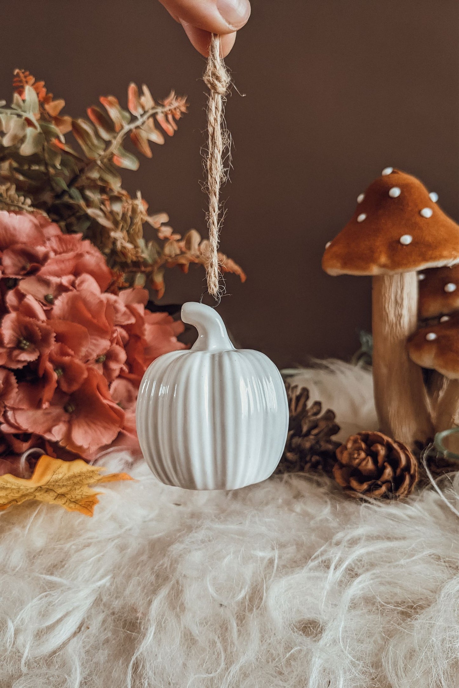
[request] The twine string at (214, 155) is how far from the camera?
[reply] 224 millimetres
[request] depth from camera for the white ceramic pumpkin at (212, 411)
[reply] 227 millimetres
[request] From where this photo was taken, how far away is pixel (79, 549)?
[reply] 280 millimetres
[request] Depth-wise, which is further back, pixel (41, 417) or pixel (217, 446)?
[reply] pixel (41, 417)
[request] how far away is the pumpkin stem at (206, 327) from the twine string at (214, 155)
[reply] 56 millimetres
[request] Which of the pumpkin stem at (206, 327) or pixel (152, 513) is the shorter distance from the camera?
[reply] the pumpkin stem at (206, 327)
